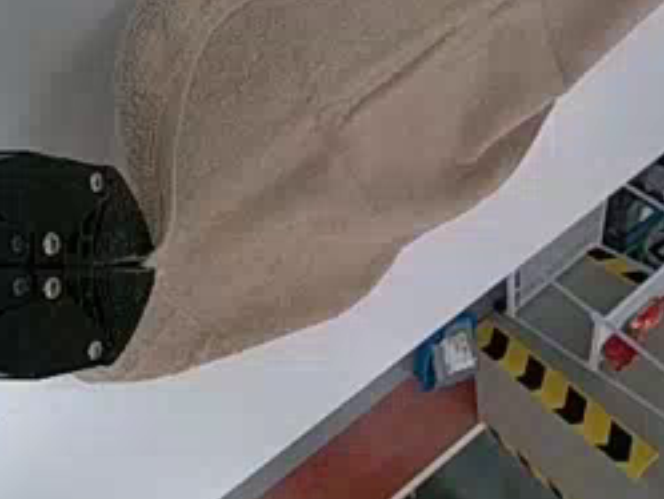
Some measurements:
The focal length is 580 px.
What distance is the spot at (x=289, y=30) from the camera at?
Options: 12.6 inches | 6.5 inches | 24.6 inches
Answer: 12.6 inches
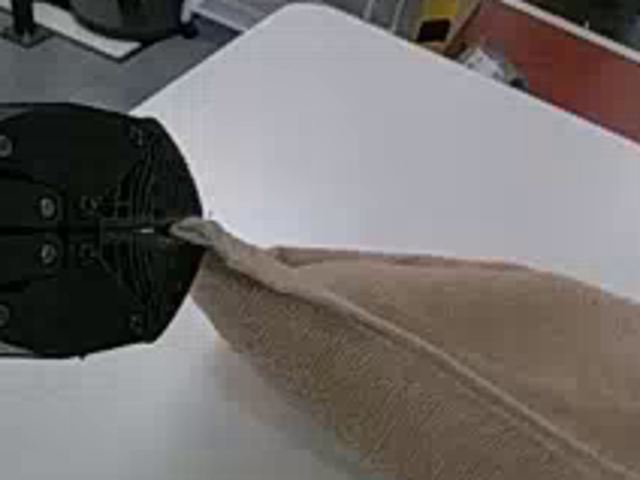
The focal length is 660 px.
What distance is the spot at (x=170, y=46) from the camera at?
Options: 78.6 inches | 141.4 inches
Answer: 78.6 inches
